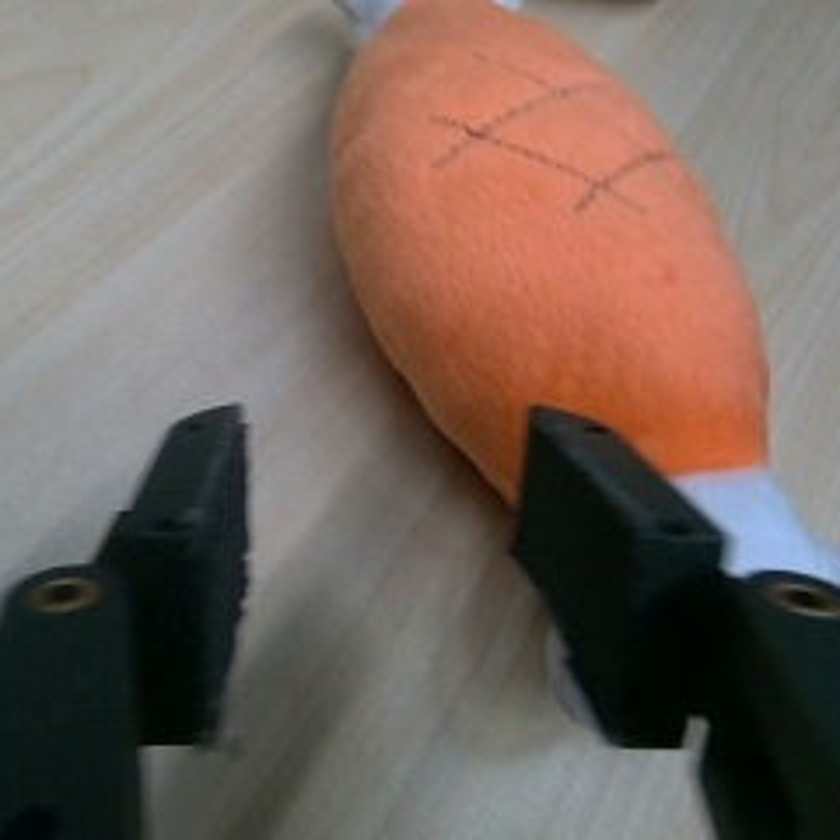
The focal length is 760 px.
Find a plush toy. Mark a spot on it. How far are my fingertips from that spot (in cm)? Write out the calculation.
Where the fingertips would meet: at (383, 470), depth ~ 11.4 cm
Plush toy: at (547, 278), depth ~ 12.3 cm
Ahead = object depth - fingertip depth = 12.3 - 11.4 = 0.9 cm
Right of the fingertips ~ 2.8 cm
Down from the fingertips ~ -3.1 cm
Distance = sqrt(ahead**2 + right**2 + down**2) = sqrt(0.9**2 + 2.8**2 + (-3.1)**2) = 4.3 cm
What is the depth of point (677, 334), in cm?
12.0
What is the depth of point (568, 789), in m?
0.13
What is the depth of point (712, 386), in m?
0.11
